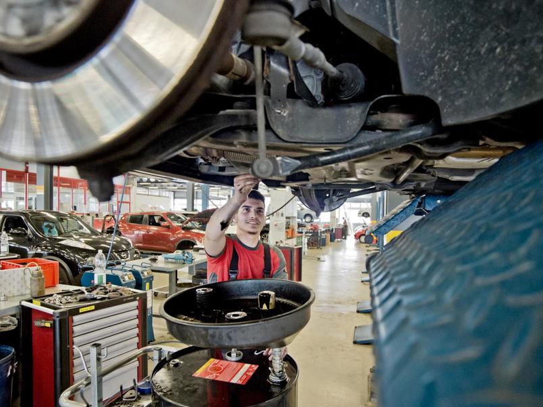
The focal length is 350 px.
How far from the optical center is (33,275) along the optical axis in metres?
2.31

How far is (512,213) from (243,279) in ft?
3.61

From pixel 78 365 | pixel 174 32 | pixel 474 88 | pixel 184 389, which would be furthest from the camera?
pixel 78 365

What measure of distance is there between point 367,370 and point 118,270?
91.1 inches

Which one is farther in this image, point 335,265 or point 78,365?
point 335,265

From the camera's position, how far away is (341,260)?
8690 millimetres

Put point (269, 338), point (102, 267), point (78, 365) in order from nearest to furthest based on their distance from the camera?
point (269, 338), point (78, 365), point (102, 267)

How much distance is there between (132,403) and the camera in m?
1.46

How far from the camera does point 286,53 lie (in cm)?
61

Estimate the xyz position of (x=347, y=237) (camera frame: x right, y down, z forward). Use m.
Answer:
(3.84, 1.69, 17.28)

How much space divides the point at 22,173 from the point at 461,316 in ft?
46.4

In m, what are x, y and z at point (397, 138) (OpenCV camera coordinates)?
(0.29, -0.15, 0.80)

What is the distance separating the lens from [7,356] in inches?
75.3

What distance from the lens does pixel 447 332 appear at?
1.11 feet

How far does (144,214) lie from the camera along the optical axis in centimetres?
776

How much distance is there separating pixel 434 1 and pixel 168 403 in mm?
1288

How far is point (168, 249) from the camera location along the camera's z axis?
739 centimetres

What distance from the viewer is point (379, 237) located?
3.89 metres

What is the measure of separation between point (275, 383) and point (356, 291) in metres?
4.50

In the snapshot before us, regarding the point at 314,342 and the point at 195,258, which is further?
the point at 195,258

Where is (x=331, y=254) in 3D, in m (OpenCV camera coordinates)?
(1.72, 1.46, 9.84)

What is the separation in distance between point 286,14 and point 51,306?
86.4 inches

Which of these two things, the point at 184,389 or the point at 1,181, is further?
the point at 1,181
